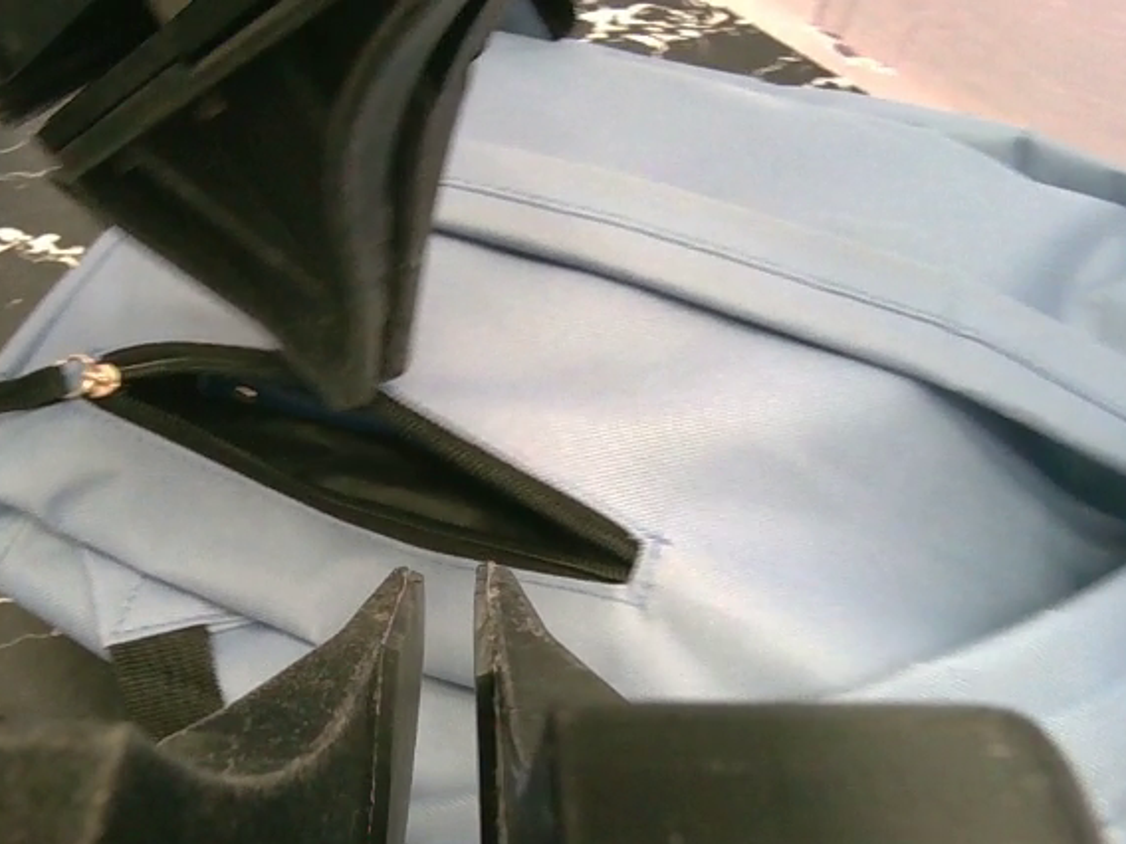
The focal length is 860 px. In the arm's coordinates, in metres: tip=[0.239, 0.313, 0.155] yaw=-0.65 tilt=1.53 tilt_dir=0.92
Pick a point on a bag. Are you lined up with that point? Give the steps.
Bag: at (843, 401)
Where the gripper would land, going straight down: (426, 761)
Offset right in the image: about 0.120 m
Offset up in the image: about 0.099 m
Image right, in the arm's axes = (cos(yaw), sin(yaw)) = (cos(-0.65), sin(-0.65)) = (0.796, -0.605)
Image up, in the arm's axes = (-sin(yaw), cos(yaw)) = (0.605, 0.796)
Move = offset right * image right + offset up * image up = 0.120 * (0.796, -0.605) + 0.099 * (0.605, 0.796) = (0.155, 0.006) m
Goal = tip + move = (0.239, 0.313) + (0.155, 0.006) = (0.394, 0.319) m
Distance to move = sqrt(0.155^2 + 0.006^2) = 0.155 m
Lined up (within 0.02 m)? 0.155 >= 0.02, so no
